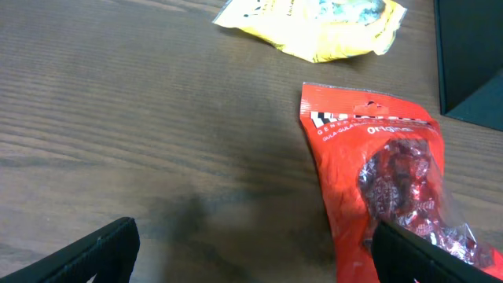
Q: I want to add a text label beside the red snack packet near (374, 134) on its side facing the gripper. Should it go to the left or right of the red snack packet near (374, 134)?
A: left
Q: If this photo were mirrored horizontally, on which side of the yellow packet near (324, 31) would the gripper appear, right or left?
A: right
